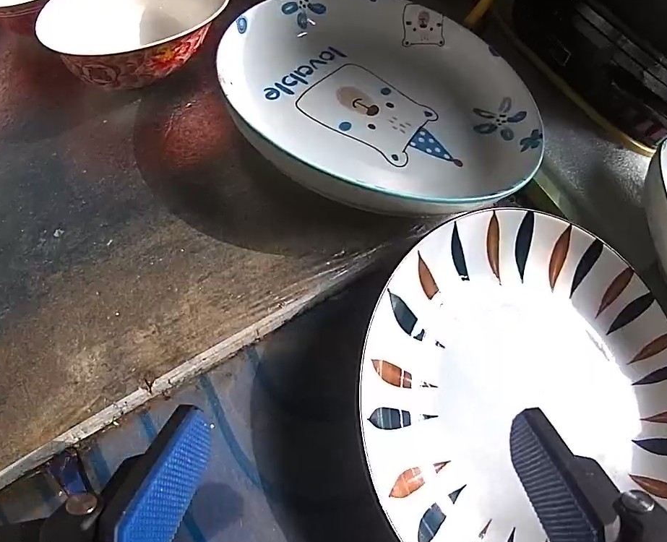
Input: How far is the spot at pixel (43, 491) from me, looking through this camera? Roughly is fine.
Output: Around 13 centimeters.
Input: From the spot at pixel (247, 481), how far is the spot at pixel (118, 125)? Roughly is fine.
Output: roughly 19 centimeters
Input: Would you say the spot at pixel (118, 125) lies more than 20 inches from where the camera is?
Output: No
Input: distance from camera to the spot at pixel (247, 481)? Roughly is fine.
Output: Depth: 16 centimeters.
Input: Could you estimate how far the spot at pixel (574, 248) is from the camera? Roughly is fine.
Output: 22 centimeters, roughly.
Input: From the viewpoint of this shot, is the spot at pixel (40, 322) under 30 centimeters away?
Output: Yes
